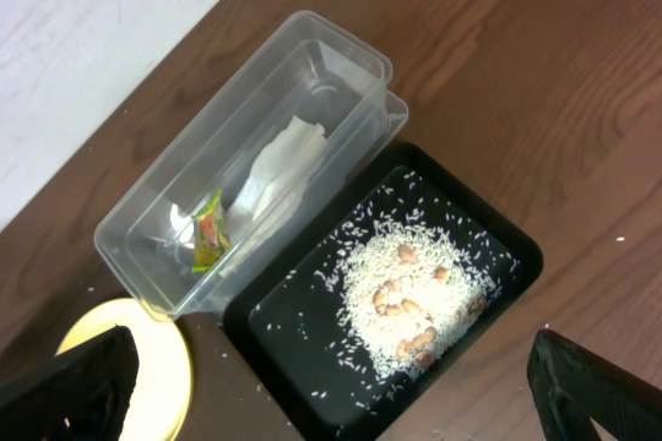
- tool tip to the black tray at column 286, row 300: 34.2 centimeters
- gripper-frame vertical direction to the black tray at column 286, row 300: down
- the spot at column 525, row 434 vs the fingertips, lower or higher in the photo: lower
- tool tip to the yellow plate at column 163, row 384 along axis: 24.8 centimeters
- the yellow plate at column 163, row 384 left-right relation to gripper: left
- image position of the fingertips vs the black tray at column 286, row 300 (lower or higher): lower
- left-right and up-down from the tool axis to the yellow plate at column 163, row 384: 18.3 centimeters to the left / 27.7 centimeters down
